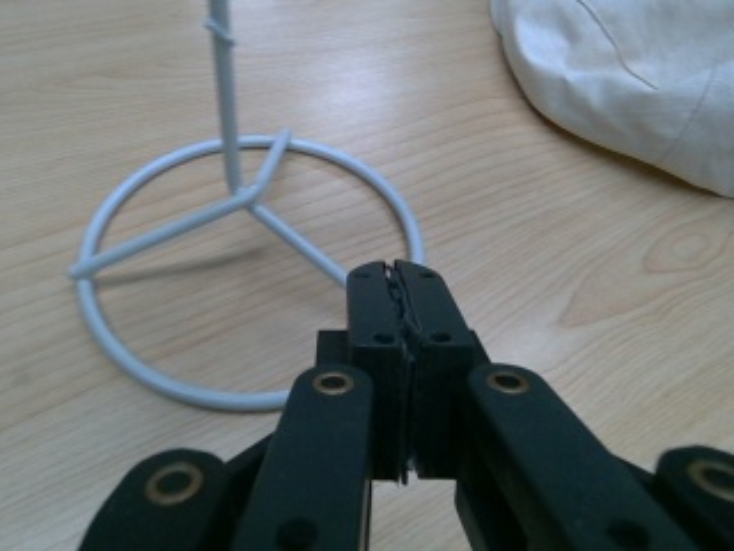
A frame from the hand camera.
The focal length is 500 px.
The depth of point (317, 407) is 6.7 cm.
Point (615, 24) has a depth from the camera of 25.2 cm.
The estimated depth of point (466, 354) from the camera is 7.8 cm.
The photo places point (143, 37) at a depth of 28.6 cm.
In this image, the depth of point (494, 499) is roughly 7.0 cm.
